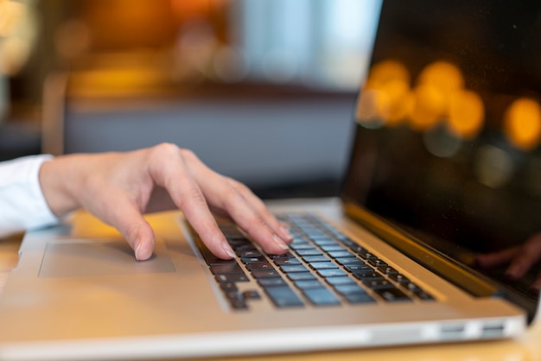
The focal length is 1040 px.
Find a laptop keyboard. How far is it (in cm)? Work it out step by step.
Pixel: (308, 270)
Edges: (206, 260), (432, 298)
Size in pixels = √((432 - 206)² + (298 - 260)²) = 229 px
Real size ≈ 12.3 cm
Distance = focal length × real size / size in pixels = 1040 × 12.3 / 229 = 55.9 cm
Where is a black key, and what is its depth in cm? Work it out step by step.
Pixel: (283, 296)
Edges: (264, 288), (302, 304)
Size in pixels = √((302 - 264)² + (304 - 288)²) = 41 px
Real size ≈ 2.0 cm
Distance = focal length × real size / size in pixels = 1040 × 2.0 / 41 = 50.7 cm
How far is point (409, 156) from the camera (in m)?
0.681
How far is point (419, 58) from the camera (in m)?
0.679
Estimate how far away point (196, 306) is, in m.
0.496
